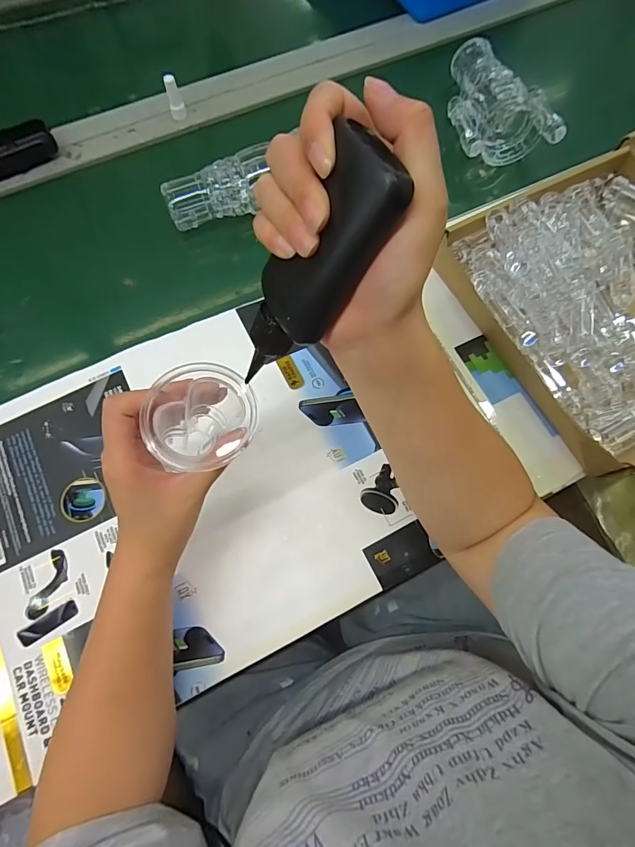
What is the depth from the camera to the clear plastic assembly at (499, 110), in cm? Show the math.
Edge pixels: (454, 52), (527, 155)
Actual size across the view ≈ 16.9 cm
Size in the image = √((527 − 454)² + (155 − 52)²) = 126 px
Focal length ≈ 410 px
Depth = focal length × actual size / size in the image = 410 × 16.9 / 126 = 55.0 cm
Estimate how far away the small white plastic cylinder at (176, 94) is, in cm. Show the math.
Edge pixels: (169, 73), (181, 121)
Actual size across the view ≈ 6.7 cm
Size in the image = √((181 − 169)² + (121 − 73)²) = 49 px
Depth = focal length × actual size / size in the image = 410 × 6.7 / 49 = 56.1 cm
